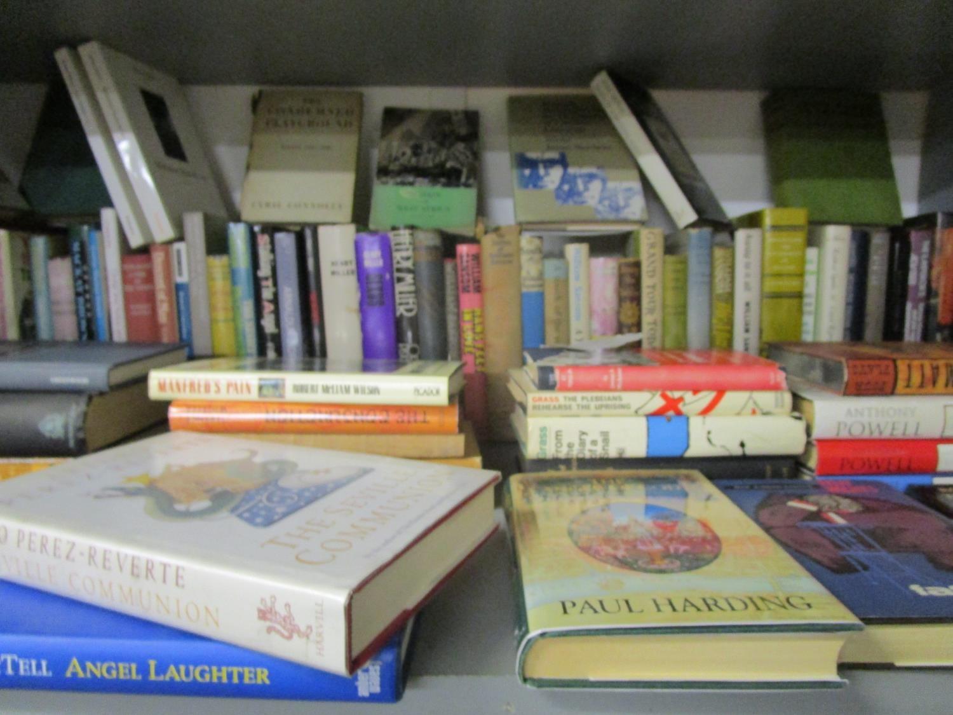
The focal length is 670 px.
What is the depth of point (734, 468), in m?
0.504
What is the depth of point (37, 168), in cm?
68.2
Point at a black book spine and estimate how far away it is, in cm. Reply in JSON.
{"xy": [678, 463], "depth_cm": 50.8}
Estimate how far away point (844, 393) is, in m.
0.489
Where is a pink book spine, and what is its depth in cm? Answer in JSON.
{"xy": [472, 333], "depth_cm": 61.2}
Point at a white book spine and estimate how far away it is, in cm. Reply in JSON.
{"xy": [668, 443], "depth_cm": 49.1}
